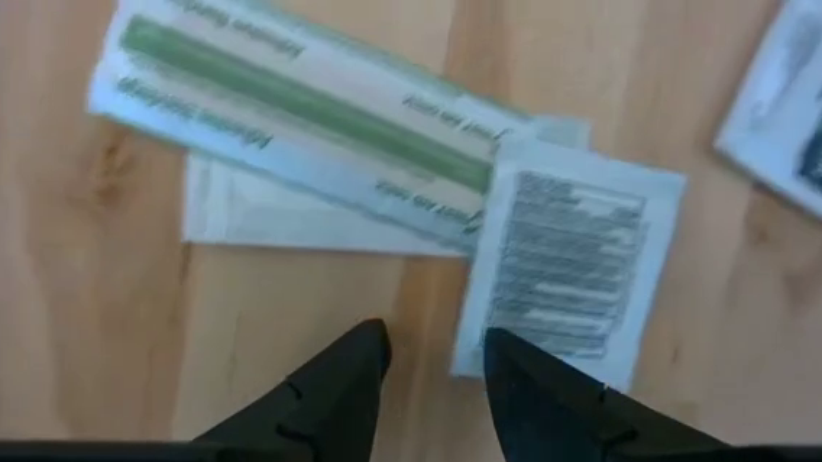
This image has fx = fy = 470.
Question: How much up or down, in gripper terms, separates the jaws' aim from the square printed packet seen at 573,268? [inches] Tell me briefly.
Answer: About 0.8 in up.

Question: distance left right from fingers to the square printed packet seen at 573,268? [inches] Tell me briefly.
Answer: 1.2 in right or so.

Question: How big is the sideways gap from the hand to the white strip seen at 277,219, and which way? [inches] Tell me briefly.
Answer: Best guess: 1.1 in left.

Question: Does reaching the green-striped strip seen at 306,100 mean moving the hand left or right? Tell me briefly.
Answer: Left for the green-striped strip seen at 306,100.

